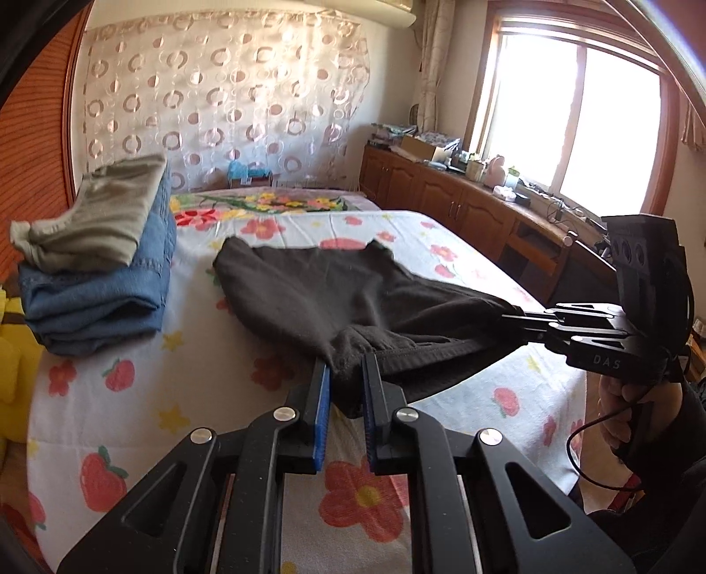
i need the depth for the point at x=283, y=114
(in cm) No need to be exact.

Around 162 centimeters.

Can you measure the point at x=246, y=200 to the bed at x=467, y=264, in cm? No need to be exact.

Around 106 centimeters.

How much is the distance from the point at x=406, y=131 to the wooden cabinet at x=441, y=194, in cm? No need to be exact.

Around 71 centimeters.

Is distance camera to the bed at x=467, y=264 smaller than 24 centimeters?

No.

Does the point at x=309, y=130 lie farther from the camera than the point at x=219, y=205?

Yes.

